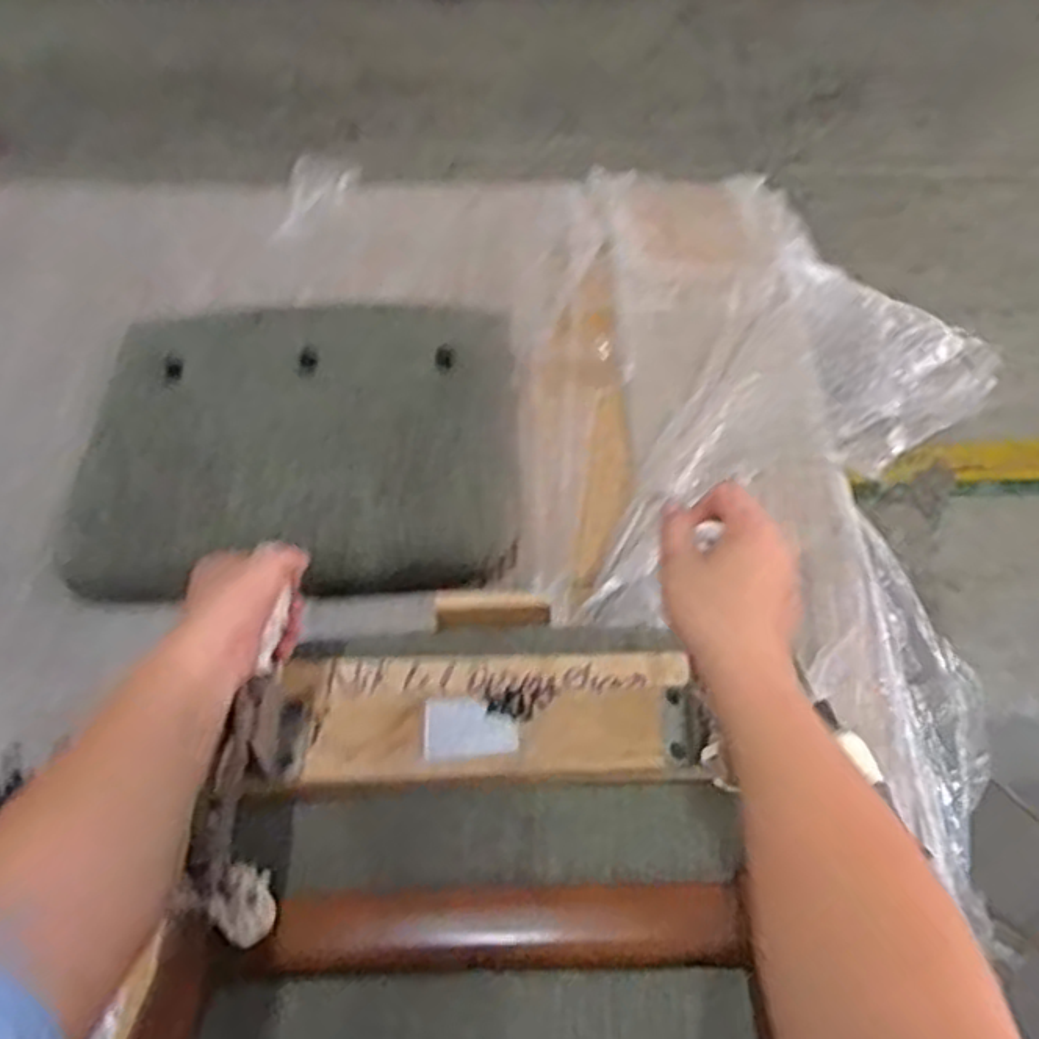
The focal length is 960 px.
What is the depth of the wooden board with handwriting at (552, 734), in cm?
75.4
